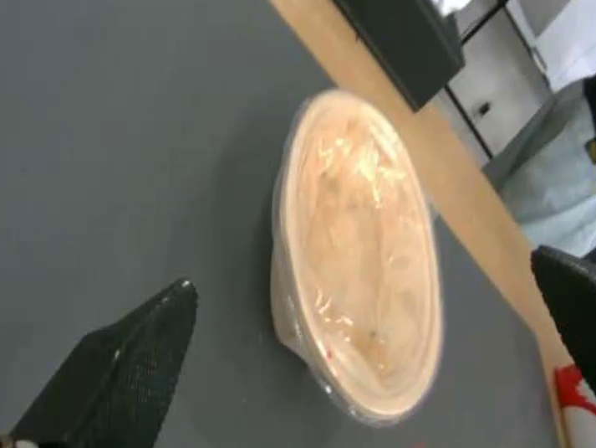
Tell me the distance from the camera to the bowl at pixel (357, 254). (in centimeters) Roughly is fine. 32
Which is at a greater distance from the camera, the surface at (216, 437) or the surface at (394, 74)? surface at (394, 74)
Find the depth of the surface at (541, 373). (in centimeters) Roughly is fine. 58
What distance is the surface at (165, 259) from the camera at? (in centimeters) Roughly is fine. 23
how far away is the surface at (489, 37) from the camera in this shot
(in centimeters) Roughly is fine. 247
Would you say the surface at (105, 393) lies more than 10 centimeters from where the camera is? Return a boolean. false
